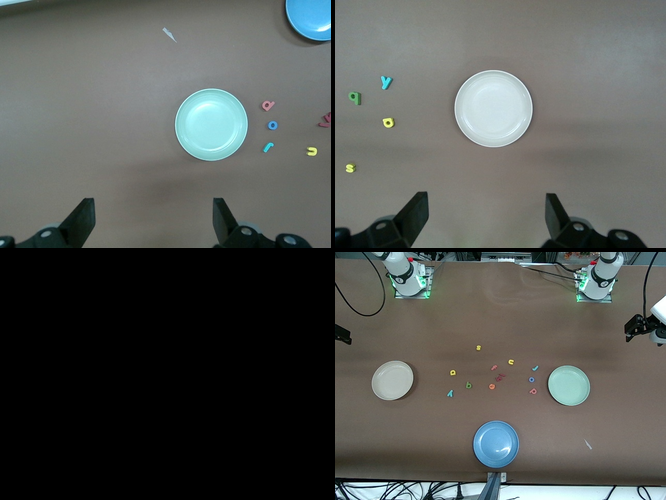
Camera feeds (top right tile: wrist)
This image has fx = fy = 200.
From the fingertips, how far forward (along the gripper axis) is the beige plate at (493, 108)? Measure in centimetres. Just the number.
37.5

